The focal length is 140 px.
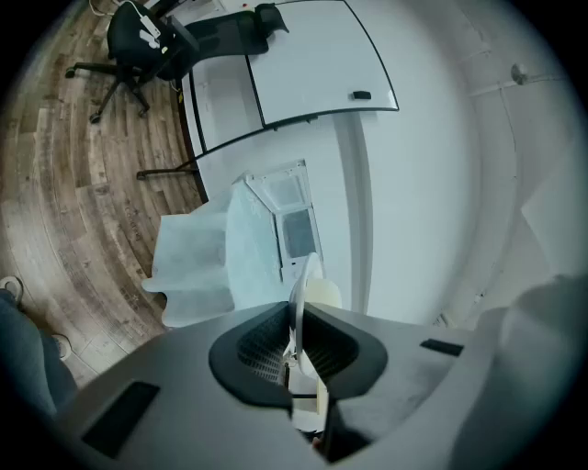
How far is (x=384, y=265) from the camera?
120.9cm

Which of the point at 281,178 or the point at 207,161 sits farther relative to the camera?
the point at 207,161

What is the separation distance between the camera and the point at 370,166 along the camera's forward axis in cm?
88.2

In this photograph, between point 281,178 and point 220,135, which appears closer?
point 281,178

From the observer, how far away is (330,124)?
0.894 meters

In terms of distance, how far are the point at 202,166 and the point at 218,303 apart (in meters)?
1.274

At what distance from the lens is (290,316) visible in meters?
0.101

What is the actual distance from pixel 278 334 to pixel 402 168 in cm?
130.8

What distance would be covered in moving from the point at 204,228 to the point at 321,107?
35.17 inches

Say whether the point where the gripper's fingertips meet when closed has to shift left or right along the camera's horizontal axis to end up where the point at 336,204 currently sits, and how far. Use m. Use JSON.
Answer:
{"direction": "right", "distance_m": 0.364}

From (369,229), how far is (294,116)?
3.410ft

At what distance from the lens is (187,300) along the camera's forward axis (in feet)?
0.987

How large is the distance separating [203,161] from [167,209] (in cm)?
54.6

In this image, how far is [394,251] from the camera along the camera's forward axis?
1142 mm

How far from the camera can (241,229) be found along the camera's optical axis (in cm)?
45.6

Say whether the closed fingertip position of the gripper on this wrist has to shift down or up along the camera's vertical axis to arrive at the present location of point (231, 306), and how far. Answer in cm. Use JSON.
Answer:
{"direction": "down", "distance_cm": 13.1}

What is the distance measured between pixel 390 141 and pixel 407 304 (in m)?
1.943

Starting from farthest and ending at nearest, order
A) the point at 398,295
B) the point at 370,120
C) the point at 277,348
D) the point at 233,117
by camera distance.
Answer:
the point at 398,295 > the point at 233,117 > the point at 370,120 > the point at 277,348

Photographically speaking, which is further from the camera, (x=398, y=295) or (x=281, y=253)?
(x=398, y=295)

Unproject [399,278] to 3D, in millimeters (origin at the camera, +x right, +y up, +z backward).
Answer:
(1158, -479, -1270)

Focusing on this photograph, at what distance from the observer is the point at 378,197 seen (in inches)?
38.10

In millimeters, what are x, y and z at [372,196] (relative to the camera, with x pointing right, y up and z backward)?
(611, 296, -968)

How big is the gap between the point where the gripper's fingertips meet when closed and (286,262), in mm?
709

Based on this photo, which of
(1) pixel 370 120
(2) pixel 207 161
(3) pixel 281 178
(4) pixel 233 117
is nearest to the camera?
(3) pixel 281 178

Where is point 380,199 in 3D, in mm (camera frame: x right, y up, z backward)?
(688, 280, -971)

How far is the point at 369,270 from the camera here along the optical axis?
4.218 feet

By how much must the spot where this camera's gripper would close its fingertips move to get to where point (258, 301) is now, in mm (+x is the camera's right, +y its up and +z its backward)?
(-133, -186, -352)
